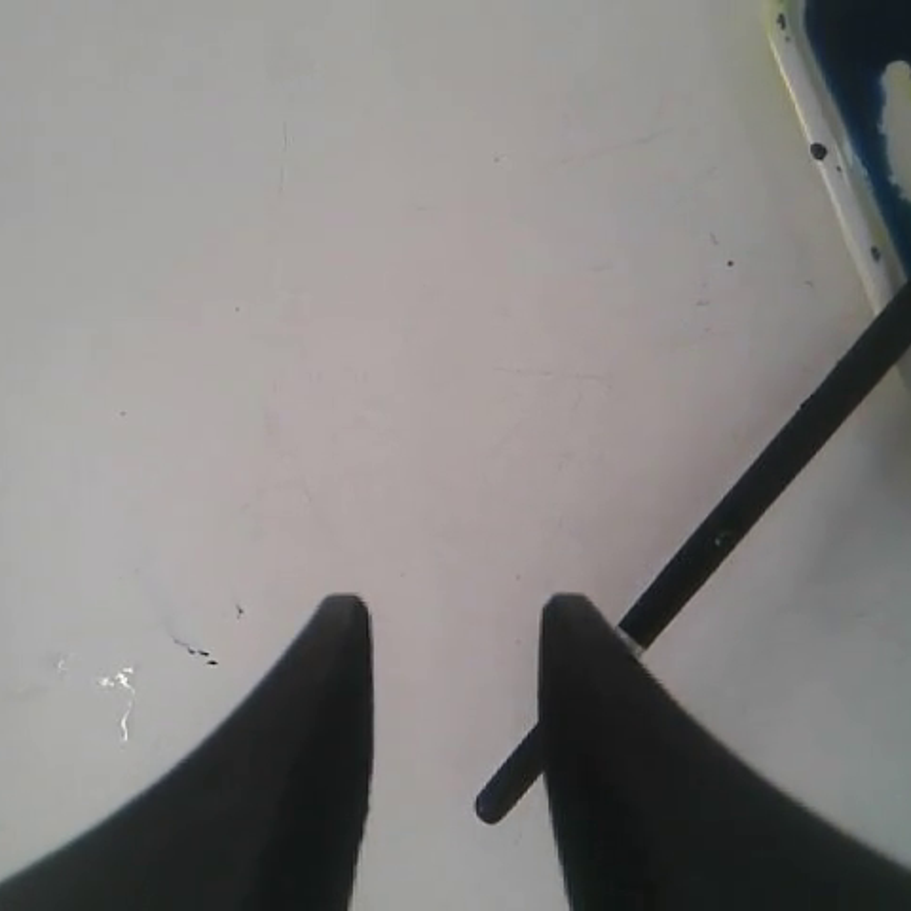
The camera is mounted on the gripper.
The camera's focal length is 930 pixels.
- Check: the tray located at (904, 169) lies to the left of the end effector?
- No.
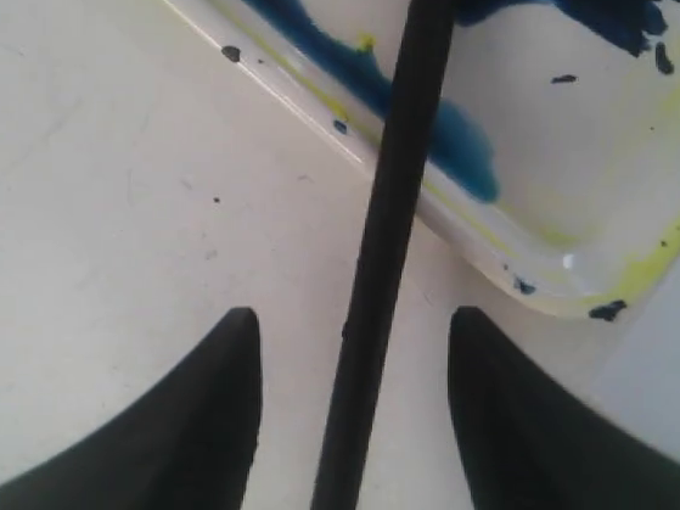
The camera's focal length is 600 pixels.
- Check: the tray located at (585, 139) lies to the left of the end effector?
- No.
